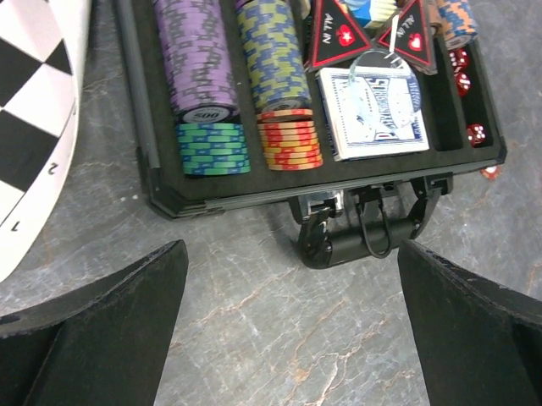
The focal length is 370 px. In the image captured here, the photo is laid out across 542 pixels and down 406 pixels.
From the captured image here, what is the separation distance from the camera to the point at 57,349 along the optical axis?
7.1 centimetres

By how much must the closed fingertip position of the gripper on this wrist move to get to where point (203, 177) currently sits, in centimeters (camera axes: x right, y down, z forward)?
(-4.7, -3.4, 6.2)

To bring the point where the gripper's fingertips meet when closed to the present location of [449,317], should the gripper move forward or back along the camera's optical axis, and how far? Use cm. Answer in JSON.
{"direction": "back", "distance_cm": 5.2}

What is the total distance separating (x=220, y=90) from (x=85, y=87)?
0.10 meters

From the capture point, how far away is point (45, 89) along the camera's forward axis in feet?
0.76

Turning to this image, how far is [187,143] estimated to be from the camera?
0.20 metres

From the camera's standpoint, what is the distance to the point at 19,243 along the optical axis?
21.2 cm

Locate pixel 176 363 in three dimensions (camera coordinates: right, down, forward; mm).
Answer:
(-60, 102, 237)

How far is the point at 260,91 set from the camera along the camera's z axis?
229mm

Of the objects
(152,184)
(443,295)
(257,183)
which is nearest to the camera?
(443,295)

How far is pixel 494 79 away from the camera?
0.45m

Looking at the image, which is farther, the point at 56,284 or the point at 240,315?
the point at 240,315

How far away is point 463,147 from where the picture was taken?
0.32 m

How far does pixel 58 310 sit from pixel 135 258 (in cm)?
16.1

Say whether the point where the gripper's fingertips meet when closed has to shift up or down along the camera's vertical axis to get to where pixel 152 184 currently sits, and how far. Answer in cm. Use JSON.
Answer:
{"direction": "up", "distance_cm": 2.9}

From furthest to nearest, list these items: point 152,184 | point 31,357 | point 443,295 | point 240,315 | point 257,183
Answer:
point 240,315 > point 257,183 > point 152,184 > point 443,295 > point 31,357

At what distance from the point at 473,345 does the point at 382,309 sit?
0.788 ft

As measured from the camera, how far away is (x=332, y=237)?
0.28 metres

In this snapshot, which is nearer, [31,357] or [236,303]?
[31,357]

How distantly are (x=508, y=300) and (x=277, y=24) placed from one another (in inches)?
8.17

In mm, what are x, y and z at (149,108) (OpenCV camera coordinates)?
(-67, -52, 207)

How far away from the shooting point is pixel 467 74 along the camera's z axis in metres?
0.35

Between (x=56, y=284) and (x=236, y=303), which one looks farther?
(x=236, y=303)

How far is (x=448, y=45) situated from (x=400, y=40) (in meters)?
0.09

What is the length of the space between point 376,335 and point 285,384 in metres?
0.09

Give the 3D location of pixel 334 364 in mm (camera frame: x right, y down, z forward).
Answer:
(50, 126, 283)

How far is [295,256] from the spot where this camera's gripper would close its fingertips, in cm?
13.9
